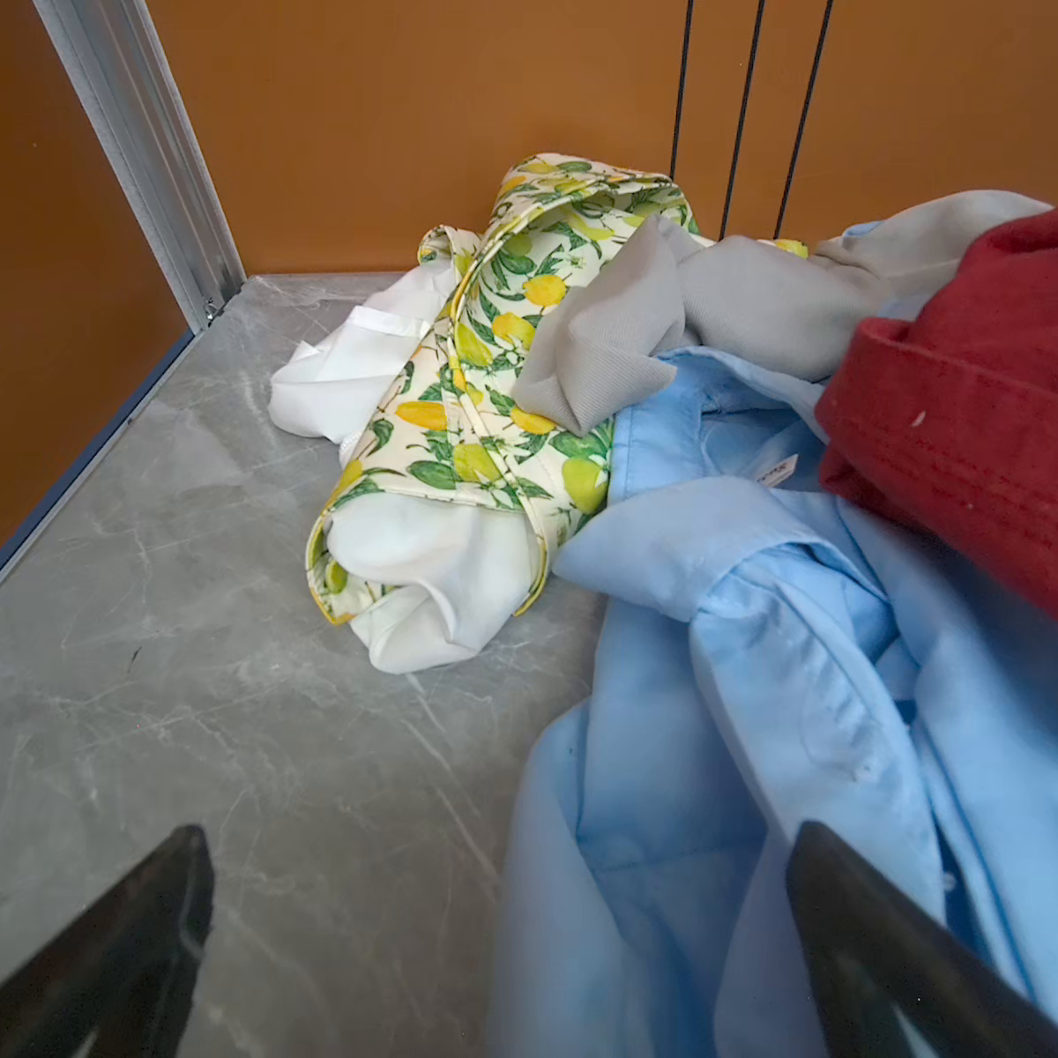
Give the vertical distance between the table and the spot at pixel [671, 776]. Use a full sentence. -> Relative to the table, the height of the spot at pixel [671, 776] is 22 mm.
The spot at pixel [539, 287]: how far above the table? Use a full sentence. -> Relative to the table, the height of the spot at pixel [539, 287] is 32 mm.
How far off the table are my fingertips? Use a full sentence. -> The fingertips are 75 mm off the table.
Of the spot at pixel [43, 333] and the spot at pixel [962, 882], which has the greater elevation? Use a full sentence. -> Of the spot at pixel [43, 333] and the spot at pixel [962, 882], the spot at pixel [962, 882] is higher.
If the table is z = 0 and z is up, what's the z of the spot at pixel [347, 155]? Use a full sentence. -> Relative to the table, the height of the spot at pixel [347, 155] is 55 mm.
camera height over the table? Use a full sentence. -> The lens's height over the table is 178 mm.
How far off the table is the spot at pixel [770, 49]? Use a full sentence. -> Relative to the table, the height of the spot at pixel [770, 49] is 94 mm.
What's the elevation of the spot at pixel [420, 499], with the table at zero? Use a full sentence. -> Measured up from the table, the spot at pixel [420, 499] is at 38 mm.
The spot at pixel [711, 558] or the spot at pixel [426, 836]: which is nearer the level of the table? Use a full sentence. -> Of the spot at pixel [711, 558] and the spot at pixel [426, 836], the spot at pixel [426, 836] is lower.
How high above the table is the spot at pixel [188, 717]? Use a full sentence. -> The spot at pixel [188, 717] is 0 mm above the table.
